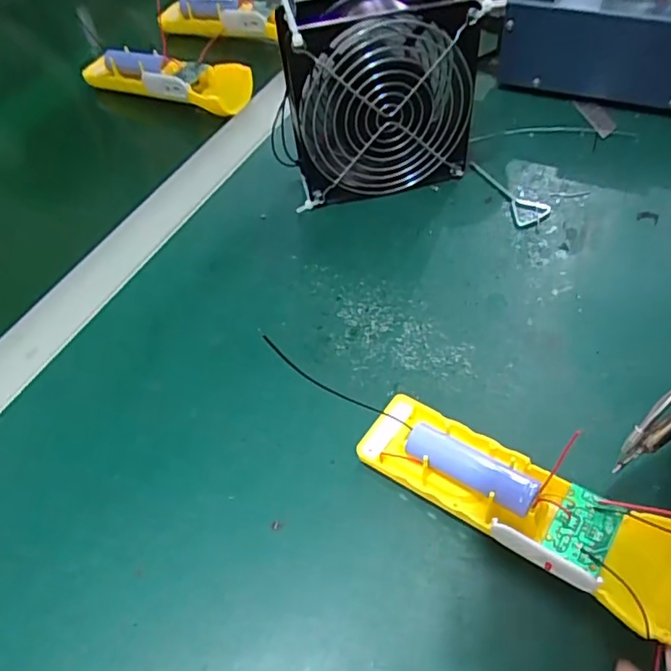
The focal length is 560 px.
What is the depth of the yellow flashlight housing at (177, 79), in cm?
49.2
